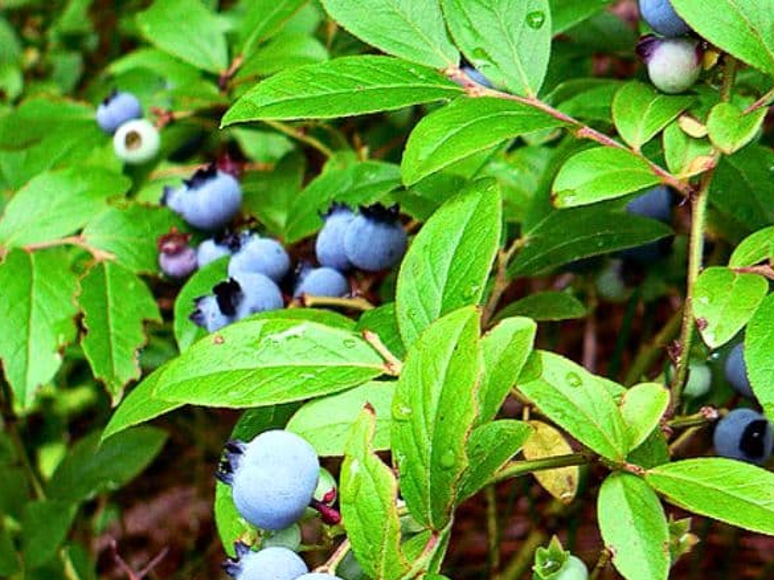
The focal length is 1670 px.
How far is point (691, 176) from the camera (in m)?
0.186
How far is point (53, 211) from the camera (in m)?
0.243
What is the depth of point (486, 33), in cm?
19.1
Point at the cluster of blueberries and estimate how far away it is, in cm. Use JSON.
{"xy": [278, 571], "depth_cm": 16.7}
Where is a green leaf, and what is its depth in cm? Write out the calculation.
Position in the image: (343, 90)
Opposite edges: (229, 109), (454, 82)
Size in pixels = sqrt((454 - 229)**2 + (109 - 82)**2) = 227 px
Physical size ~ 2.5 cm
Distance from the camera = focal length * physical size / size in pixels = 1670 * 2.5 / 227 = 18.4 cm
